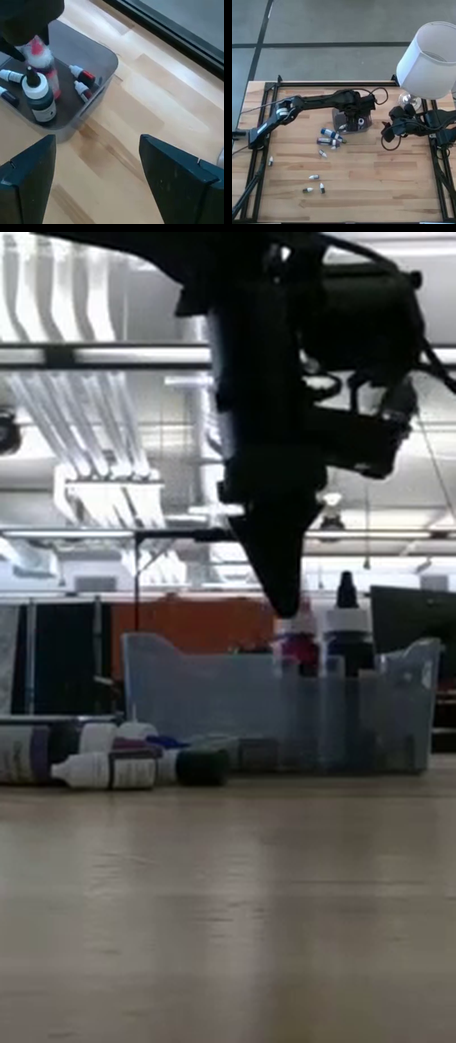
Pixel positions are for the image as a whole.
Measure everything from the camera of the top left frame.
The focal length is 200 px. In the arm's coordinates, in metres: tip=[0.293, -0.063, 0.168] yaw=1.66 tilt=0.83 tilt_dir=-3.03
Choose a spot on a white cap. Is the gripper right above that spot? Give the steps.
White cap: pixel (37, 96)
Where the gripper would land: (95, 187)
Offset right in the image ~ -0.063 m
Offset up in the image ~ 0.085 m
Image right, in the arm's axes = (cos(yaw), sin(yaw)) = (cos(1.66), sin(1.66)) = (-0.089, 0.996)
Image up, in the arm's axes = (-sin(yaw), cos(yaw)) = (-0.996, -0.089)
Move = offset right * image right + offset up * image up = -0.063 * (-0.089, 0.996) + 0.085 * (-0.996, -0.089) = (-0.079, -0.070) m
New position = tip + move = (0.293, -0.063) + (-0.079, -0.070) = (0.214, -0.133) m
Distance to move = sqrt((-0.079)**2 + (-0.070)**2) = 0.106 m
Lined up (within 0.02 m)? 0.106 >= 0.02, so no
